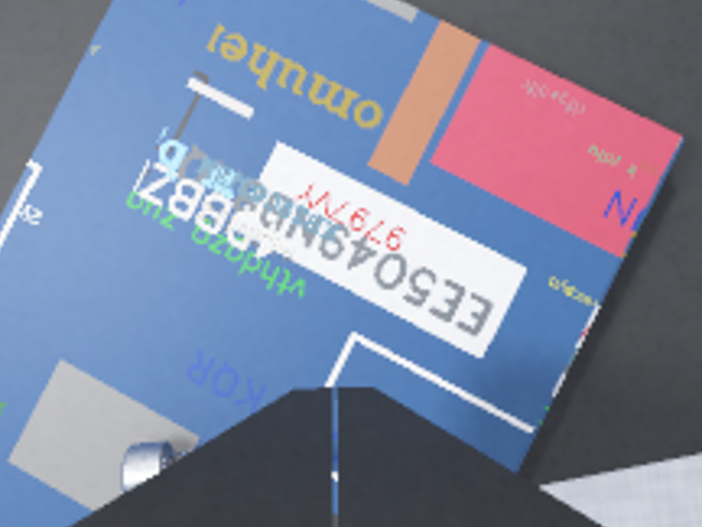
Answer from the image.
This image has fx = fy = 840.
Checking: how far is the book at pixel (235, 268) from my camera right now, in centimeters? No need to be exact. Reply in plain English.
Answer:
Roughly 18 centimetres.
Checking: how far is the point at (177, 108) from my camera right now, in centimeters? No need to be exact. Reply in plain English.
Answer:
Roughly 18 centimetres.
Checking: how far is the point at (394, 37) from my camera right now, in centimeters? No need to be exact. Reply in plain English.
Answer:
Roughly 18 centimetres.
